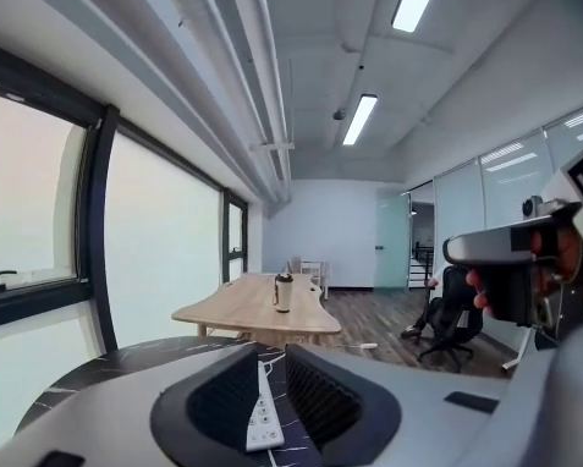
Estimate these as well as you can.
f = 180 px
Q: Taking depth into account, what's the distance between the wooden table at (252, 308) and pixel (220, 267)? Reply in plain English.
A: Best guess: 1393 millimeters.
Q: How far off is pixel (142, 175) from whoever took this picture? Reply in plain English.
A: Around 958 millimeters.
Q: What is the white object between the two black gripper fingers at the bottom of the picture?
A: It is a white power strip.
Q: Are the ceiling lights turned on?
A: Yes, the ceiling lights are on.
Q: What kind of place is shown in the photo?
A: It looks like an office or meeting room with large windows and glass partitions.
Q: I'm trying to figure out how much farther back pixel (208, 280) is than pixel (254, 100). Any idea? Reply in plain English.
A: About 635 millimeters.
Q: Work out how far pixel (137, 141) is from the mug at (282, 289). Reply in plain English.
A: It's about 1242 millimeters.
